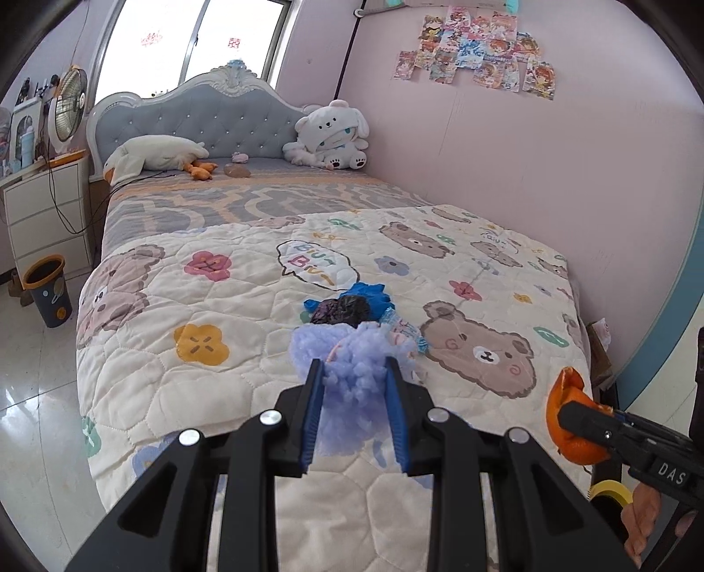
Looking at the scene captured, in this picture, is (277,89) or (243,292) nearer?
(243,292)

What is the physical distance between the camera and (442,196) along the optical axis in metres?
1.725

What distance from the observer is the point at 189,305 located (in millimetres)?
311

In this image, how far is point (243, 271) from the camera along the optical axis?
42.2 cm

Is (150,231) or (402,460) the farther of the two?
(150,231)

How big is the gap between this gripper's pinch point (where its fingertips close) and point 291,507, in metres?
0.131

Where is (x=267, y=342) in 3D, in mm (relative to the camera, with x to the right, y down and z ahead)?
(-100, 50, 309)

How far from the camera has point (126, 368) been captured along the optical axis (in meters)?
0.206

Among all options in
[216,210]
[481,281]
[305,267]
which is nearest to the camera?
[305,267]

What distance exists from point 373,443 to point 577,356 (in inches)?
21.44

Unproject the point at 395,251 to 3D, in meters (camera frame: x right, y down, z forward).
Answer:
(0.110, -0.120, 0.671)

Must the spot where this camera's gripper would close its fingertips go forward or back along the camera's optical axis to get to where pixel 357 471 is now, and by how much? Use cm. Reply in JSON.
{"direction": "forward", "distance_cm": 6.7}

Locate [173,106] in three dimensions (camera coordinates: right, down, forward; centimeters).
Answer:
(-114.7, -124.2, 110.9)

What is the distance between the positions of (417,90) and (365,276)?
1.892 m

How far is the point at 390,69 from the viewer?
159.6 cm

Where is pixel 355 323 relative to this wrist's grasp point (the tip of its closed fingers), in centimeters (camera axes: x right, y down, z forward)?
(0.4, -0.7, 18.5)

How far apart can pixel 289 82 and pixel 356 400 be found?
2.483 meters

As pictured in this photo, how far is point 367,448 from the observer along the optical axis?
22.1cm

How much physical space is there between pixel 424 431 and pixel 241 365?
0.236m

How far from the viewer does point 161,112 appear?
1.073 m

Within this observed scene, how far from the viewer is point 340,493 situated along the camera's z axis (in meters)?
0.176

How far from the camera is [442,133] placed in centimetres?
155.4

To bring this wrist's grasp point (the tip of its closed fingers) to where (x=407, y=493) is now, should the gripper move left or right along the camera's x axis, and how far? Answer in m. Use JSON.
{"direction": "right", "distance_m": 0.048}

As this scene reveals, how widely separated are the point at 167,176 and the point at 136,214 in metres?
0.656

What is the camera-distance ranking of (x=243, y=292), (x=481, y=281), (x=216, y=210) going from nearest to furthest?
(x=243, y=292) < (x=481, y=281) < (x=216, y=210)

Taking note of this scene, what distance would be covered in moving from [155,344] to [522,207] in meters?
1.795

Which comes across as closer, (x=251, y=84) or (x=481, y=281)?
(x=481, y=281)
